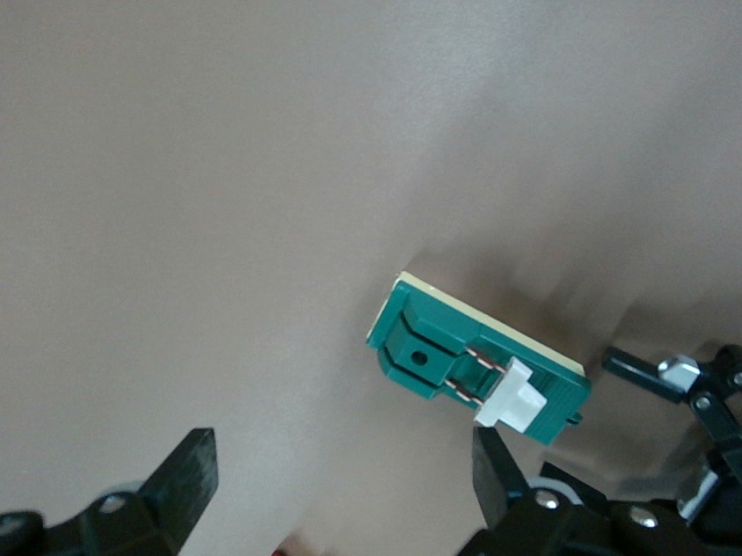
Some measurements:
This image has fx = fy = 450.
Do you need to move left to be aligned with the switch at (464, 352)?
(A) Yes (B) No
B

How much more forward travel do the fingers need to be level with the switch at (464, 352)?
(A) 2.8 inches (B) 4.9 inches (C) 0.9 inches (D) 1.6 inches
A

